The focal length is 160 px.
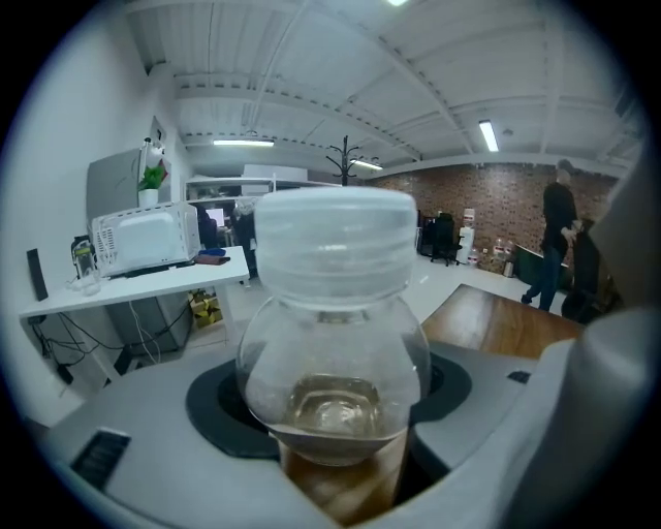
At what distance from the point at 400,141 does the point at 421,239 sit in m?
2.774

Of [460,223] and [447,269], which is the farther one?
[460,223]

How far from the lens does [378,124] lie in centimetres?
262.3

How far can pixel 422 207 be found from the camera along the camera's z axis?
164.23 inches

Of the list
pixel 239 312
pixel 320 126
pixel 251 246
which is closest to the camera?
pixel 239 312

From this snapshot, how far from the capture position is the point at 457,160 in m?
3.058

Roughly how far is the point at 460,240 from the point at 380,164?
3.506m

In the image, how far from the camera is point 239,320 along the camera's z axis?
1436 mm

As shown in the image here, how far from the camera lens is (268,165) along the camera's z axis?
4102 mm

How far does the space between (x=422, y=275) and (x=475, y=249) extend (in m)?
1.897

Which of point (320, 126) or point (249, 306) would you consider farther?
point (320, 126)

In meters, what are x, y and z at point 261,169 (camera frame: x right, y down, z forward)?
(-2.131, -2.850, 4.076)

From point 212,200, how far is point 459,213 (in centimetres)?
595.7

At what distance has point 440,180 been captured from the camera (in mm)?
3605

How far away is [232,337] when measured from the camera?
0.730 meters

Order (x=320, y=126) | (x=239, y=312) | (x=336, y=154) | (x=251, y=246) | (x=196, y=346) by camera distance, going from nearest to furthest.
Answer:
(x=196, y=346) → (x=239, y=312) → (x=251, y=246) → (x=320, y=126) → (x=336, y=154)

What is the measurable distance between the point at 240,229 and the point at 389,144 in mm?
3851

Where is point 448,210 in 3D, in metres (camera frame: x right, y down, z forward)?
(3.211, -1.472, 3.574)

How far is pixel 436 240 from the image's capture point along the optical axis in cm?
350.7

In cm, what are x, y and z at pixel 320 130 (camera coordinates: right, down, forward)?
(-26.1, -307.1, 294.1)

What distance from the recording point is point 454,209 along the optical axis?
344.2cm

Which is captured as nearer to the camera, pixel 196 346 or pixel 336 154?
pixel 196 346

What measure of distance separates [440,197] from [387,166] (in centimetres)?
217.8
